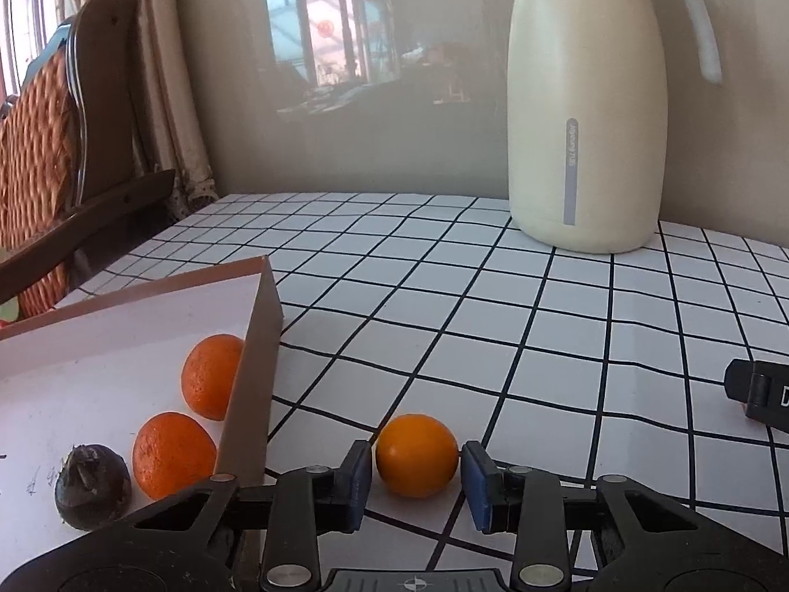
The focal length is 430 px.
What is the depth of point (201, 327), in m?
0.257
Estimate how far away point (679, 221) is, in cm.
37.1
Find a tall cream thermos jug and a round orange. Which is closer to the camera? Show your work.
Tall cream thermos jug: pixel (587, 60), depth ≈ 22.4 cm
Round orange: pixel (414, 452), depth ≈ 13.9 cm
Compare the depths: 13.9 < 22.4
Closer to the camera: round orange
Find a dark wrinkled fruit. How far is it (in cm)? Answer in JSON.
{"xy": [94, 481], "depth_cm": 13.9}
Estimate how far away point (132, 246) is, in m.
0.520
